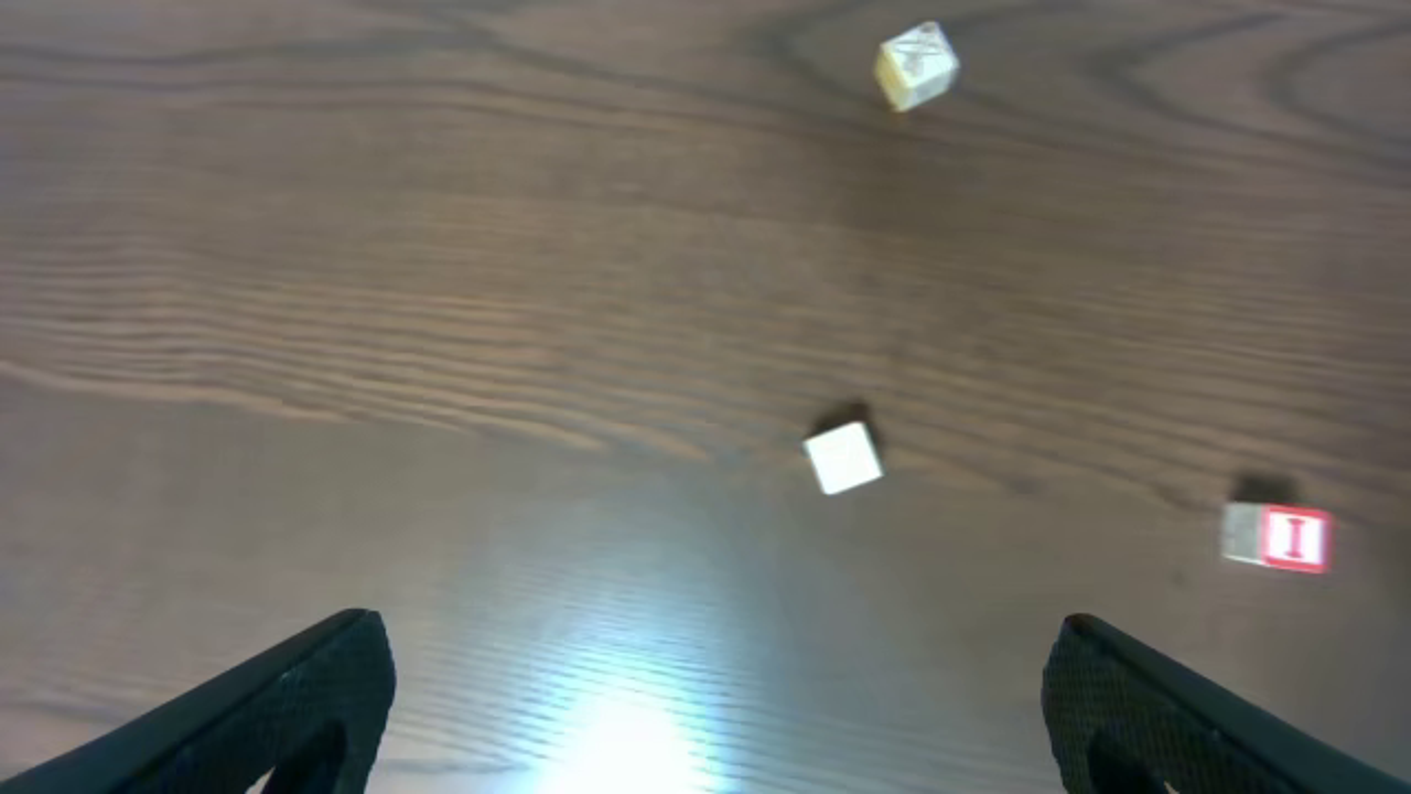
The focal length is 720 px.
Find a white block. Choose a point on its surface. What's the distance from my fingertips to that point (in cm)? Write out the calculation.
Where the fingertips would meet: at (703, 651), depth ~ 9.5 cm
White block: at (841, 451), depth ~ 37.1 cm
Forward = object depth - fingertip depth = 37.1 - 9.5 = 27.6 cm
Right of the fingertips ~ 6.8 cm
Down from the fingertips ~ -0.6 cm
Straight-line distance = sqrt(forward**2 + right**2 + down**2) = sqrt(27.6**2 + 6.8**2 + (-0.6)**2) = 28.4 cm
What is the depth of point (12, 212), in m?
0.455
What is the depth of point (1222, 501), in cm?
38.3
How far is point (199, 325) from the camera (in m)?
0.438
